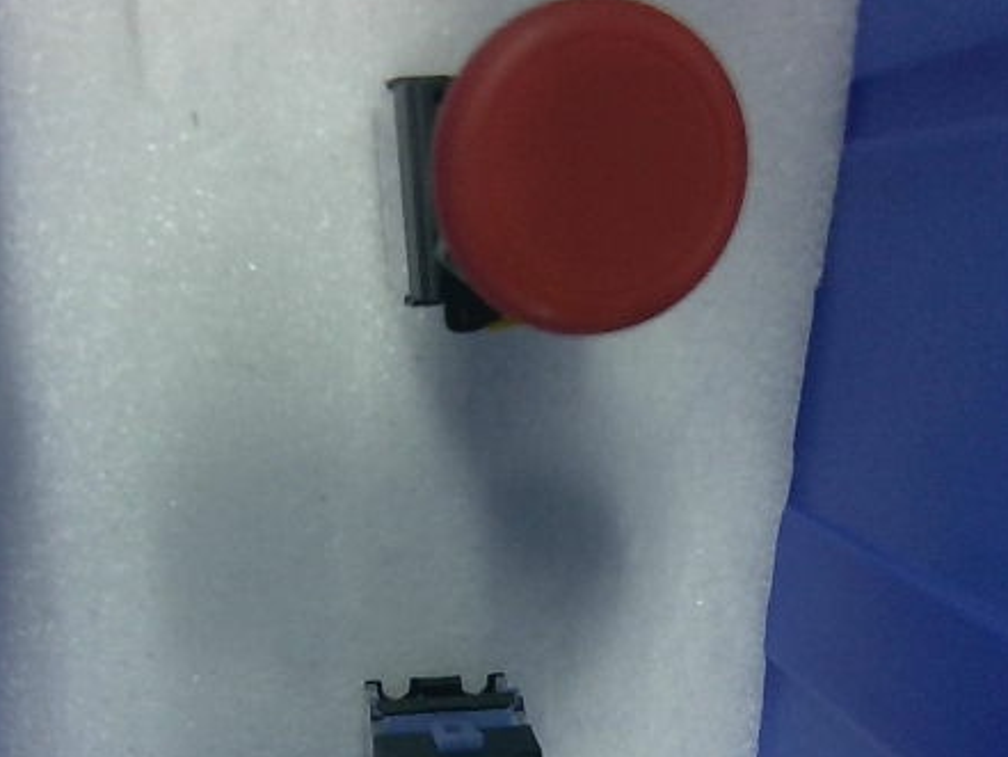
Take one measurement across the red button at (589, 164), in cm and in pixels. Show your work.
Real span ≈ 3.6 cm
Edges: (435, 164), (746, 164)
Span in pixels = 746 - 435 = 311 px
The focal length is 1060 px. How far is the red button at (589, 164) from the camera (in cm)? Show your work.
Depth = focal length × real span / span in pixels = 1060 × 3.6 / 311 = 12.3 cm
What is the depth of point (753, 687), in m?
0.225
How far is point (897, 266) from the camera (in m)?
0.184
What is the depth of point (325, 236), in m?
0.194
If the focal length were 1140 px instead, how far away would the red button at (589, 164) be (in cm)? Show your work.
Depth = focal length × real span / span in pixels = 1140 × 3.6 / 311 = 13.2 cm
